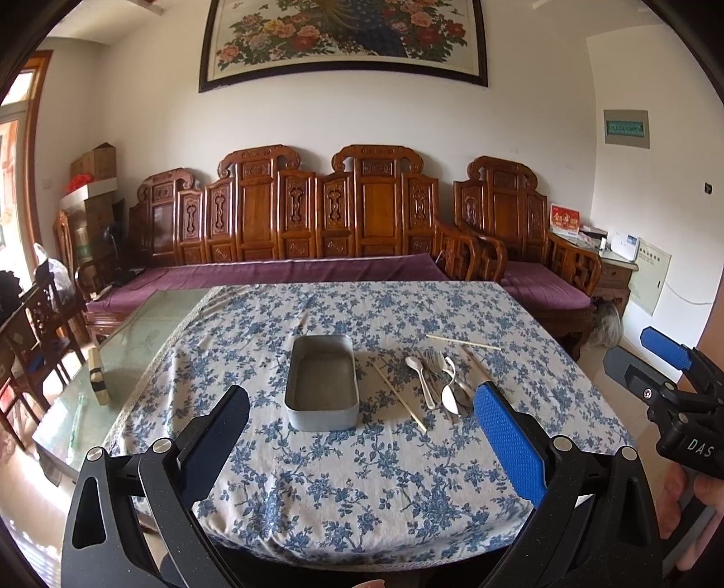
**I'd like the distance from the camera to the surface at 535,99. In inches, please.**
47.1 inches

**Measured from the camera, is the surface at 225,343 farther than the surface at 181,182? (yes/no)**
No

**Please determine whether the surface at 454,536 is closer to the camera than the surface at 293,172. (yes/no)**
Yes

